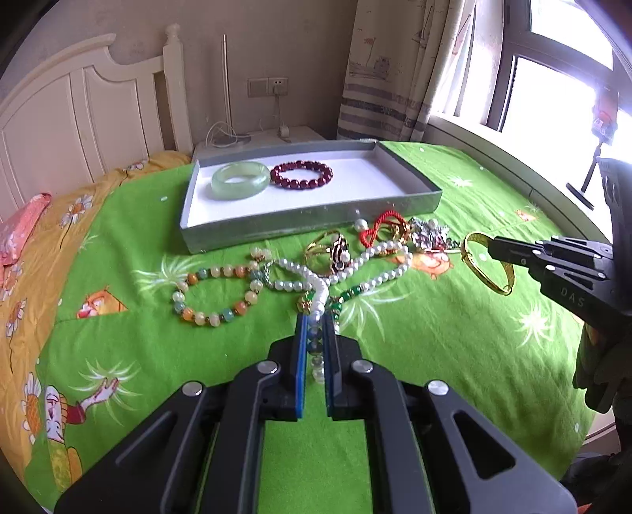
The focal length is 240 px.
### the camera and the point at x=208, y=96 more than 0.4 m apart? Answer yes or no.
Yes

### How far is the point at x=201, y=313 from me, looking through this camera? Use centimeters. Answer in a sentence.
The camera sees the point at x=201, y=313 at a depth of 16.4 cm.

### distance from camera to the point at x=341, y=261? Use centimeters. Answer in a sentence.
Measured from the camera, the point at x=341, y=261 is 19.9 cm away.

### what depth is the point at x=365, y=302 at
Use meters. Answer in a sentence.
The point at x=365, y=302 is at a depth of 0.188 m.

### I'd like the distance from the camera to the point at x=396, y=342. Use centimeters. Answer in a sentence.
The point at x=396, y=342 appears at a camera distance of 16.4 cm.

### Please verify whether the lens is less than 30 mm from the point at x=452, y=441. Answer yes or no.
No

